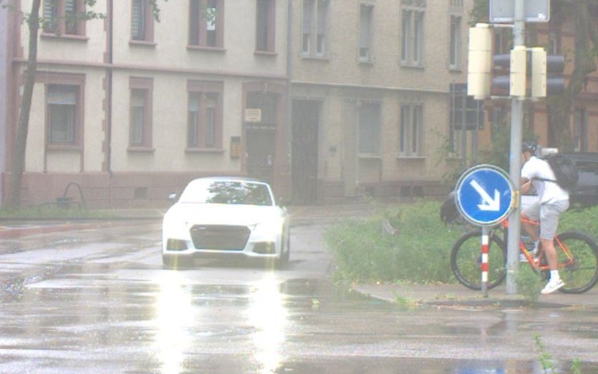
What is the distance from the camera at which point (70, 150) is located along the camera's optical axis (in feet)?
244

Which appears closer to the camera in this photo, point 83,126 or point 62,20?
point 62,20

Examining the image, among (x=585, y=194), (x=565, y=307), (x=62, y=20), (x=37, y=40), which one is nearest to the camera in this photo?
(x=565, y=307)

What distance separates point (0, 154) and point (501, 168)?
45.1m

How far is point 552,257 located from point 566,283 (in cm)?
144

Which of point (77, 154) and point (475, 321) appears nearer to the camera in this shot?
point (475, 321)

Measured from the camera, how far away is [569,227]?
30347mm

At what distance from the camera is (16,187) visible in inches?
2839

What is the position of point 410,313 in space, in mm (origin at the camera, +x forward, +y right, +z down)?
(27788, 1229, 1389)

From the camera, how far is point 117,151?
7650 centimetres

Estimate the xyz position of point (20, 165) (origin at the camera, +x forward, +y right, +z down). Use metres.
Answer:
(72.52, -8.07, -0.62)

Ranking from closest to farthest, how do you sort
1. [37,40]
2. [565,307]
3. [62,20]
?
[565,307]
[62,20]
[37,40]

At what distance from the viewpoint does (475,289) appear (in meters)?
27.8

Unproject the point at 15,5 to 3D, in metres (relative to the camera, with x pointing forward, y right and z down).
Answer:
(71.96, -8.15, -5.20)

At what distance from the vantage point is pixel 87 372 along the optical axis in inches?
636

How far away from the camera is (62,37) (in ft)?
242

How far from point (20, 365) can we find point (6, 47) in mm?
55836

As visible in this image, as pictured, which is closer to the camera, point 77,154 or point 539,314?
point 539,314

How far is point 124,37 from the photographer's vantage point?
7676cm

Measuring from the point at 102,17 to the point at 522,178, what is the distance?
4905cm

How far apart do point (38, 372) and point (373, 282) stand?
16.3 m

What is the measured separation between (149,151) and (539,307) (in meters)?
51.5

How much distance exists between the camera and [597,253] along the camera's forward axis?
1346 inches
